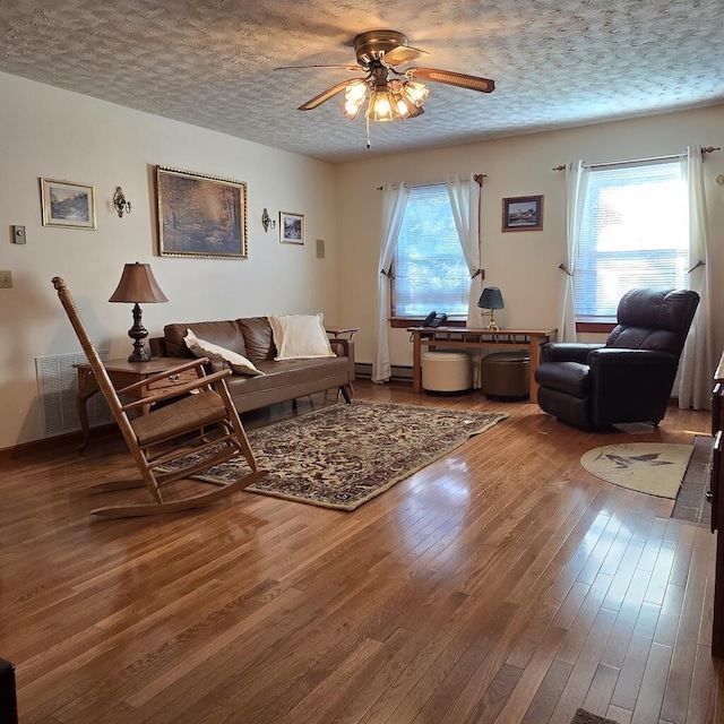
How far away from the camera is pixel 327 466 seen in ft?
11.7

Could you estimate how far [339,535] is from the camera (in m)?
2.64

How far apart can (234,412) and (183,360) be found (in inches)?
52.2

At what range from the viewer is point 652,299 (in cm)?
450

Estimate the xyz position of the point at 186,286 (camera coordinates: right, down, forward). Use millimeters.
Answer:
(-1471, -629, 5141)

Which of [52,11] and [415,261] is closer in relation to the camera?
[52,11]

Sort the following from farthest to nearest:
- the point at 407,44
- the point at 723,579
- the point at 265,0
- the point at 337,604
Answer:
the point at 407,44
the point at 265,0
the point at 337,604
the point at 723,579

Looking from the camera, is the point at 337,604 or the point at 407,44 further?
the point at 407,44

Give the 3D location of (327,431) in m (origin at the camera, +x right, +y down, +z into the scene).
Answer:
(-0.25, 0.50, 4.38)

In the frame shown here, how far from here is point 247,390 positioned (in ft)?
14.1

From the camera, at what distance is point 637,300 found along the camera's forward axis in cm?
465

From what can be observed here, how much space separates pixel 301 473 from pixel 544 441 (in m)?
1.71

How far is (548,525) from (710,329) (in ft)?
10.2

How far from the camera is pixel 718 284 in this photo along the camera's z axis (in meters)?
4.97

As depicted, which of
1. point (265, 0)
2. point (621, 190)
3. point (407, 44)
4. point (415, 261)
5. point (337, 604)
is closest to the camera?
point (337, 604)

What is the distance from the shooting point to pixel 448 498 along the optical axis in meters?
3.08

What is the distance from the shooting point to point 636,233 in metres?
5.26

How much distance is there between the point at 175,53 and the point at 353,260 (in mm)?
3535

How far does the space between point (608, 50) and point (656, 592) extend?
3.03m

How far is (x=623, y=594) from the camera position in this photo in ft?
6.89

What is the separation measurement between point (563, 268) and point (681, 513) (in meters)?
3.14

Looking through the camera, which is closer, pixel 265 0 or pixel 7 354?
pixel 265 0

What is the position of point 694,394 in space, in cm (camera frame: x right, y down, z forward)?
(271, 26, 502)
